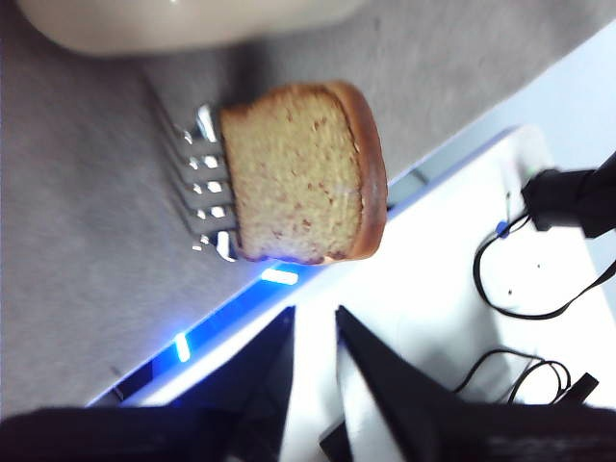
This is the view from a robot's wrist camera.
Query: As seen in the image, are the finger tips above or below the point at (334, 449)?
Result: The finger tips appear above the point at (334, 449) in the image.
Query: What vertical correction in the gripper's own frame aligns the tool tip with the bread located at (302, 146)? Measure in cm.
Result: You'd move 2.9 cm up.
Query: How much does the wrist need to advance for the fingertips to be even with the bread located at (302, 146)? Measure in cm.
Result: Roughly 13.8 cm ahead of the tips.
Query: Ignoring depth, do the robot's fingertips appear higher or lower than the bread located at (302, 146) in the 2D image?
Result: In the 2D image, the robot's fingertips appear lower than the bread located at (302, 146).
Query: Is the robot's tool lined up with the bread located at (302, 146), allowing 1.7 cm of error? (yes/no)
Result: No
